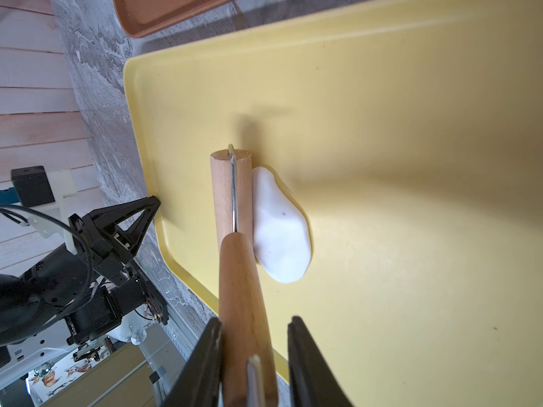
the spot at (484, 254) camera depth (cm) = 10.7
the dough at (281, 229) camera distance (cm) = 17.7
camera depth of the spot at (425, 209) (cm) = 11.6
the spot at (425, 276) depth (cm) = 12.6
est. distance the dough at (281, 229) to the spot at (511, 41) (cm) = 14.0
depth of the spot at (383, 355) (cm) = 16.0
the spot at (425, 276) / the spot at (484, 254) distance (cm) = 2.8
